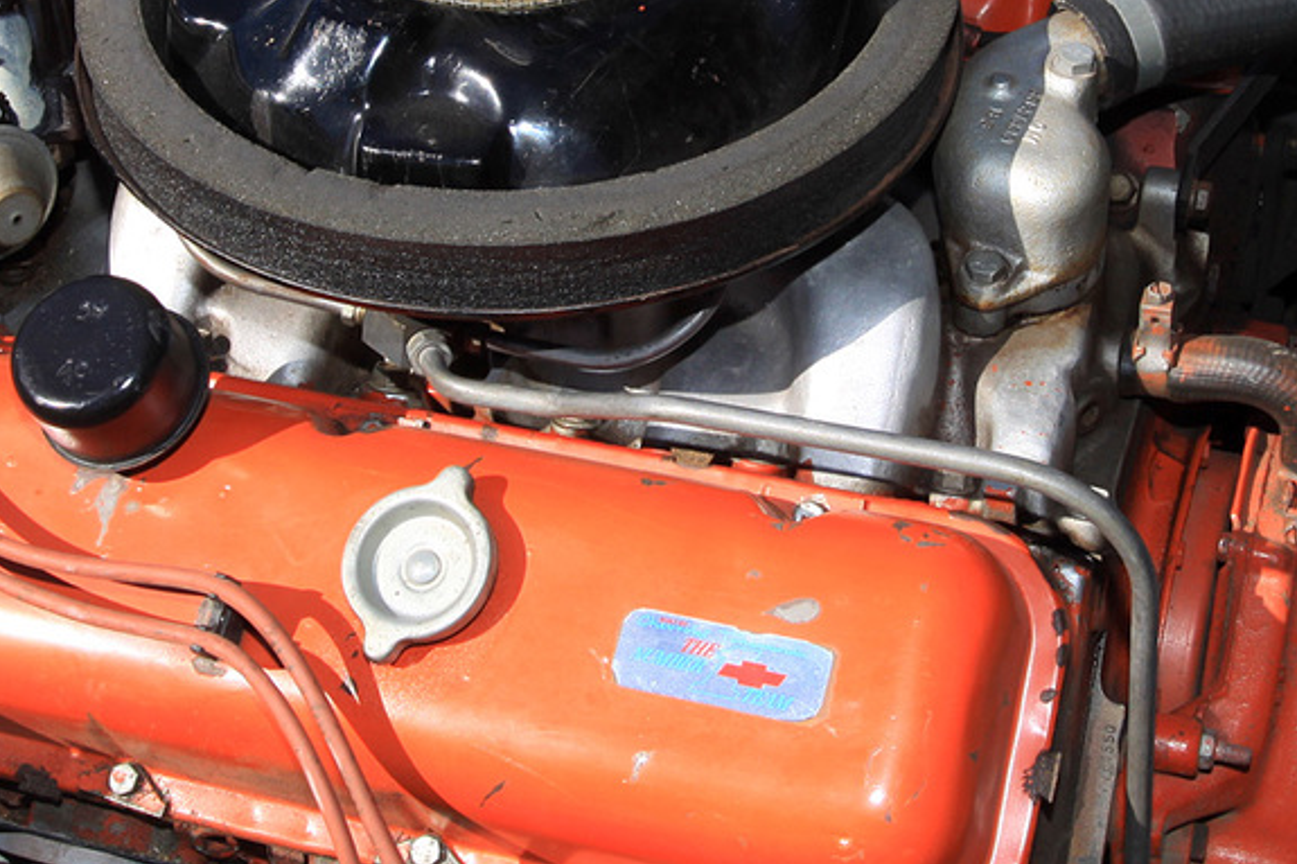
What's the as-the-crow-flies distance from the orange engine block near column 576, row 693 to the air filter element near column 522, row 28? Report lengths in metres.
0.29 metres
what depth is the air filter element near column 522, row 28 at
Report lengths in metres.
1.32 metres
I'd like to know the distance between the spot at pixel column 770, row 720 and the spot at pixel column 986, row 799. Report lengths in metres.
0.10 metres
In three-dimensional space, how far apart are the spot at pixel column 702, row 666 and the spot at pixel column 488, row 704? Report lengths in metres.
0.10 metres
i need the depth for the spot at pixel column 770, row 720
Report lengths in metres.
1.25 metres
